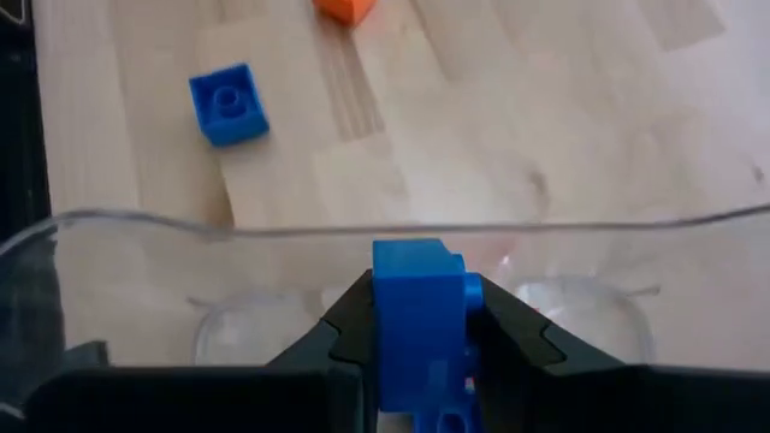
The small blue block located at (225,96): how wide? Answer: 1.3 in
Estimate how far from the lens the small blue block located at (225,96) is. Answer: 8.1 in
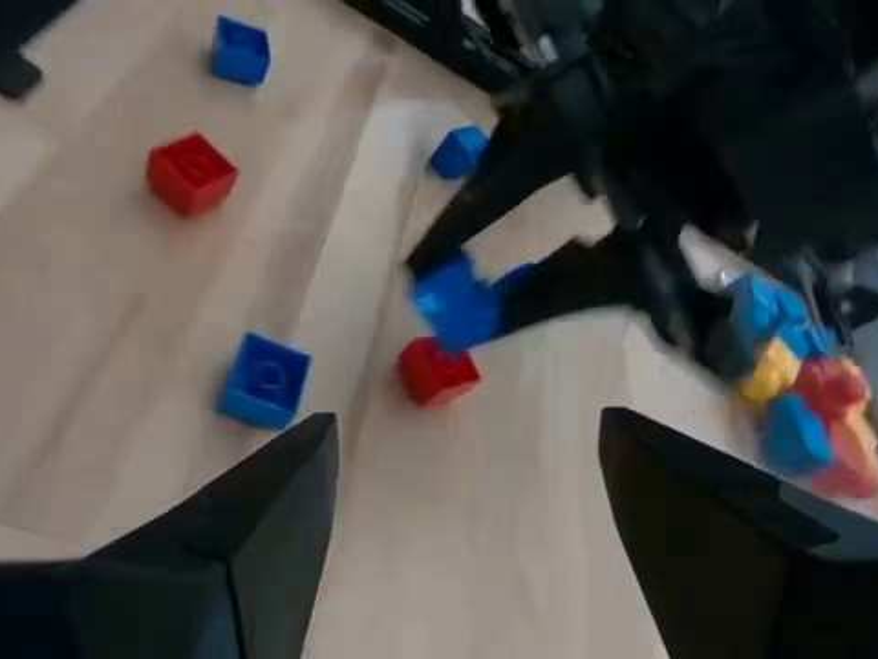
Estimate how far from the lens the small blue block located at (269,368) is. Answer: 10.4 in
